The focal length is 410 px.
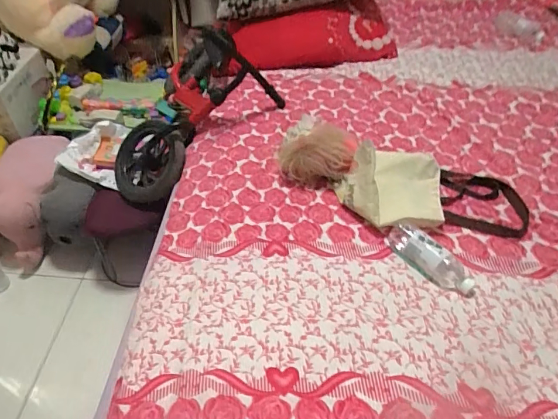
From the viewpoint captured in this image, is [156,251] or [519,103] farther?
[519,103]

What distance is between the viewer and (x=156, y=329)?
0.766 meters

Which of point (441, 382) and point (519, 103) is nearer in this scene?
point (441, 382)

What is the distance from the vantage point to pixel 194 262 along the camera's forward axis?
87.0cm

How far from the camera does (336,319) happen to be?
77.5 centimetres

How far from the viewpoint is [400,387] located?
2.254 ft

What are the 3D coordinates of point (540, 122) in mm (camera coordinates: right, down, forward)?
(752, -250, 1258)

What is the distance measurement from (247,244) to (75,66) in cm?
129.5

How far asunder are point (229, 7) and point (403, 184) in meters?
0.916

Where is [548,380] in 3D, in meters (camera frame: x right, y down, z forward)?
(0.441, 0.281, 0.715)

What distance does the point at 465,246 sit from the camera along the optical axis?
2.994ft

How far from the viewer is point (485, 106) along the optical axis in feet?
4.314

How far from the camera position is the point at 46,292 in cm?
140.6

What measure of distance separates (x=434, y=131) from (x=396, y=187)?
30.7 cm

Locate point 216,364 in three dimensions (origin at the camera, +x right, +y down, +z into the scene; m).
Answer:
(-0.109, 0.268, 0.710)

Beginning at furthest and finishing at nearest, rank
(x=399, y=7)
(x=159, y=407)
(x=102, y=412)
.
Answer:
(x=399, y=7)
(x=102, y=412)
(x=159, y=407)

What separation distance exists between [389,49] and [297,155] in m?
0.819

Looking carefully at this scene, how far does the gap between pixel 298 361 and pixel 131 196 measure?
81.9 centimetres

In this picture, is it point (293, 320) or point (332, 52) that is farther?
point (332, 52)

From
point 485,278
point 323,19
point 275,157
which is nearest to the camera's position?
point 485,278

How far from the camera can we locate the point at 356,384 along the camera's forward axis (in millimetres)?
687

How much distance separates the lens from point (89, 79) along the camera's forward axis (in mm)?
1693

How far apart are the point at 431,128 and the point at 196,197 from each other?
0.706 meters
